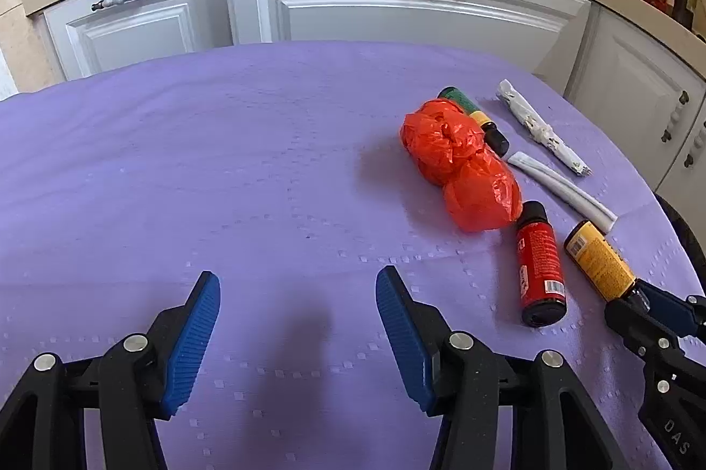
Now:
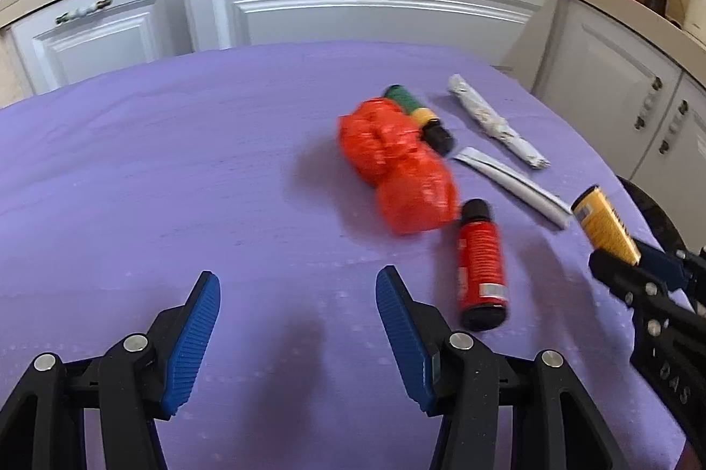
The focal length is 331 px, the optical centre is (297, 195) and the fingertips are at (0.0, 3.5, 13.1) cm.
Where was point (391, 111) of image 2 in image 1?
[456, 112]
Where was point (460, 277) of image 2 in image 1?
[522, 274]
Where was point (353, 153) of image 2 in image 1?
[424, 151]
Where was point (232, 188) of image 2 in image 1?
[296, 181]
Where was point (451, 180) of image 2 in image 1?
[514, 181]
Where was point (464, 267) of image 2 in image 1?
[524, 265]
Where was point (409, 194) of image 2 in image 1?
[479, 193]
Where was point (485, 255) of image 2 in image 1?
[545, 254]
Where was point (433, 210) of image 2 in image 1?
[501, 210]
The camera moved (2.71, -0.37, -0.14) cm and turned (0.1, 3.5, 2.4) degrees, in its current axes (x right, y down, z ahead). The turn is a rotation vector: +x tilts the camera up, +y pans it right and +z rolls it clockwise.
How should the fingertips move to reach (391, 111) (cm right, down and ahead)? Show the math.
Same point in image 1: (456, 112)
Lens distortion: too large to triangulate
Estimated depth ~ 18.5 cm
Right of the camera ~ 5.6 cm
Down from the camera ~ -4.9 cm
From the fingertips = (right, down, depth) - fingertips = (5.6, -4.9, 18.5) - (0.0, 3.5, 13.1) = (5.6, -8.4, 5.4) cm
Between the fingers? no
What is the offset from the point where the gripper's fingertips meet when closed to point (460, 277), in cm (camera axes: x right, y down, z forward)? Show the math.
Same point in image 1: (522, 274)
Lens distortion: too large to triangulate
Estimated depth ~ 14.1 cm
Right of the camera ~ 7.8 cm
Down from the camera ~ 3.9 cm
From the fingertips = (right, down, depth) - fingertips = (7.8, 3.9, 14.1) - (0.0, 3.5, 13.1) = (7.8, 0.4, 1.0) cm
Between the fingers? no
